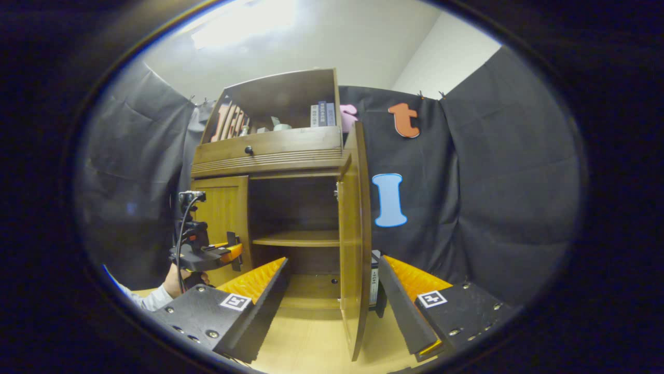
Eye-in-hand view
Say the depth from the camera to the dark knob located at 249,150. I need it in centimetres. The camera is 46.5 centimetres from the dark knob located at 249,150.
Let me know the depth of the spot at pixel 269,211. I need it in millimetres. 845 millimetres or so.
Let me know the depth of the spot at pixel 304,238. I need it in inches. It's about 21.6 inches away.
